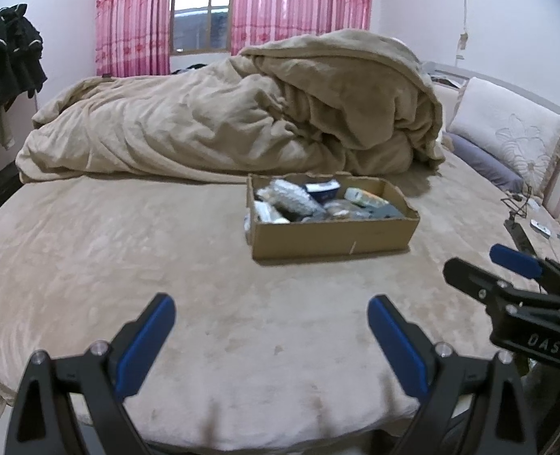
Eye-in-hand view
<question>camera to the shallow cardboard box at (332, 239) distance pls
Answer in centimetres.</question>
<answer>Around 32.9 cm.</answer>
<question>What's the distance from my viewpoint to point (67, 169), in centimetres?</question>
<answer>The depth is 47.6 cm.</answer>
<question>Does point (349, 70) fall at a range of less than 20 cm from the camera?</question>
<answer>Nope</answer>
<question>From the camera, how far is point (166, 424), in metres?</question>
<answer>I'd say 0.156 m.</answer>
